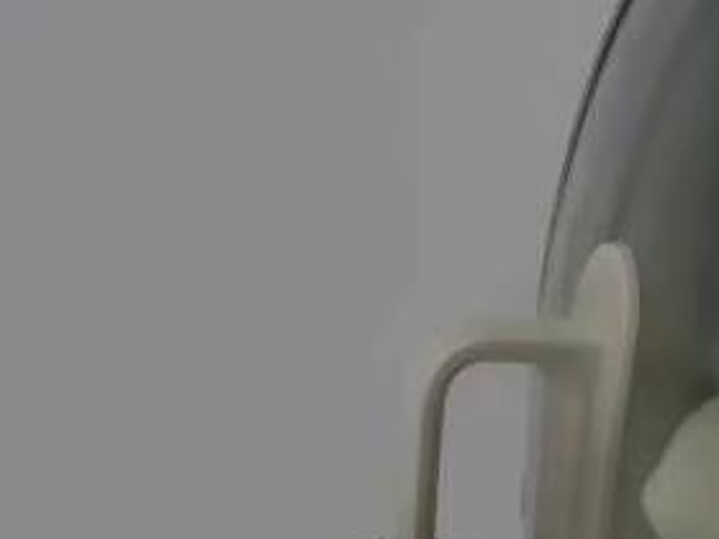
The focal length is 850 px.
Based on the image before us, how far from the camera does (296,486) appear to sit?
47.4 cm

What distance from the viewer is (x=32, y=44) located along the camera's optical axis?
1.513ft

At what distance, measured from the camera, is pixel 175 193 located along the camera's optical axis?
467 mm

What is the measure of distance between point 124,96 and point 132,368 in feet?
0.481

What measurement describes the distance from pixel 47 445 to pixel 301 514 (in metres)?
0.147

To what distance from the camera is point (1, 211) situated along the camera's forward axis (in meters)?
0.463

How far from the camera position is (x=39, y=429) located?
0.465 metres

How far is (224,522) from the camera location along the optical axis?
47.2cm

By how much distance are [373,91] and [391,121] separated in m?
0.019

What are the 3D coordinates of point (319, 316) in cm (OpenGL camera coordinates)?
(-2.2, -2.7, -47.3)

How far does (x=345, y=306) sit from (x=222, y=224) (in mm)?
81

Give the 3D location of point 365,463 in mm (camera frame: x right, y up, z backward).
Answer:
(4, -111, -476)

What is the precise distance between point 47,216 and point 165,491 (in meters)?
0.164

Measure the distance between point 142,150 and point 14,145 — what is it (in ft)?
0.223

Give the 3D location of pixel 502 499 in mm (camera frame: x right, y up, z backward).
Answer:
(83, -135, -483)

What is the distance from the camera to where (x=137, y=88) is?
0.464 meters

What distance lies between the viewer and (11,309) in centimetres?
46.3

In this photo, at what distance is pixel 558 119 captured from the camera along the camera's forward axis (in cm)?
48.0
